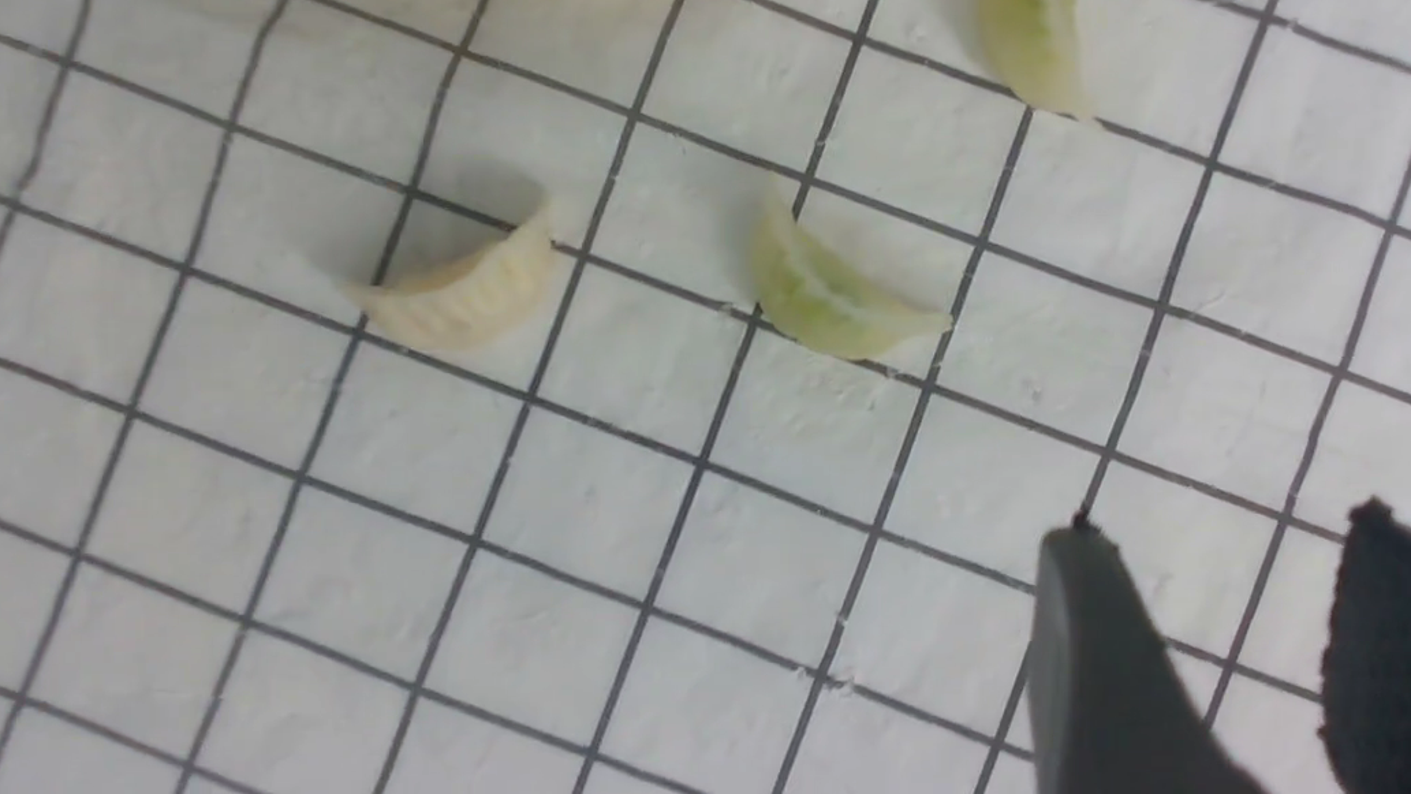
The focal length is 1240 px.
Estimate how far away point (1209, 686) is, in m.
0.317
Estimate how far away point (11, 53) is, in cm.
33.0
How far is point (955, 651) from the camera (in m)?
0.319
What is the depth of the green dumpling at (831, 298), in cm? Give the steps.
Actual size: about 2.3 cm
Edges: (801, 343), (853, 268)
Apparent size = sqrt((853 - 801)^2 + (343 - 268)^2) = 91 px
Distance = focal length * actual size / apparent size = 1240 * 2.3 / 91 = 31.3 cm
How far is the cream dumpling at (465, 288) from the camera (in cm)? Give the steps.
Actual size: about 4.9 cm
Edges: (379, 329), (555, 247)
Apparent size = sqrt((555 - 379)^2 + (329 - 247)^2) = 194 px
Distance = focal length * actual size / apparent size = 1240 * 4.9 / 194 = 31.3 cm
